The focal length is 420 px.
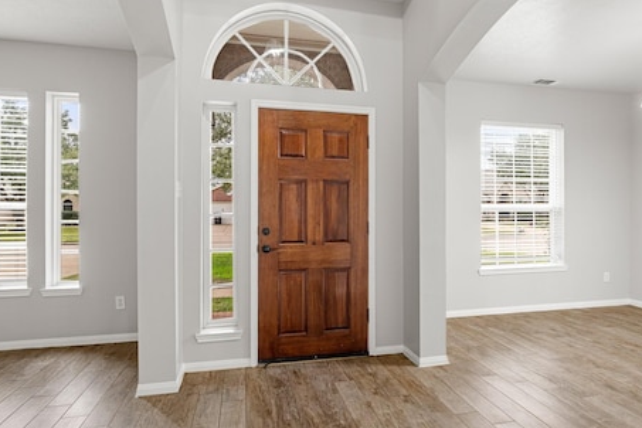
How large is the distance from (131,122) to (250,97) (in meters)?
1.51

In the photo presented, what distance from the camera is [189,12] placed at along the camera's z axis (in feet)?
10.7

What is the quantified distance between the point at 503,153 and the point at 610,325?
234 cm

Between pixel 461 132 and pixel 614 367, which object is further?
pixel 461 132

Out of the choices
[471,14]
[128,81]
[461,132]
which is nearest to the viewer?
[471,14]

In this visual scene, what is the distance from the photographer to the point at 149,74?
9.82 feet

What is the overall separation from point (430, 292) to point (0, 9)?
13.5 ft

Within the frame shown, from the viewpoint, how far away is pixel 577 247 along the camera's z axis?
211 inches

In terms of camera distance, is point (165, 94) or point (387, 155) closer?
point (165, 94)

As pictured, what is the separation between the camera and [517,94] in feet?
17.0

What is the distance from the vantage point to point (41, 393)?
309cm

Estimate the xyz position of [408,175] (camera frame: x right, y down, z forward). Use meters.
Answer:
(0.78, -0.34, 3.60)

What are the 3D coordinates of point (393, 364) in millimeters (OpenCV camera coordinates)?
(604, 1246, 3419)

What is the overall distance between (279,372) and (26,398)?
5.70 feet

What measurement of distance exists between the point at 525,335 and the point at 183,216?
3549 millimetres

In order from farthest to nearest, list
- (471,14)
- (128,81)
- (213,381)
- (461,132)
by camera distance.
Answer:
(461,132) > (128,81) > (213,381) > (471,14)

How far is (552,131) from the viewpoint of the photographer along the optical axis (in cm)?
537

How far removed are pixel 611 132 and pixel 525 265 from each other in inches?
86.7

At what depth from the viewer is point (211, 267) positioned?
138 inches

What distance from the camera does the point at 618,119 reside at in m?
5.44

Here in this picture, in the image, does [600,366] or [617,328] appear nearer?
[600,366]

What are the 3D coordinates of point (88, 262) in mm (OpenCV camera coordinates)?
(-2259, 476, 4195)

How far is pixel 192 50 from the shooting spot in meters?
3.28
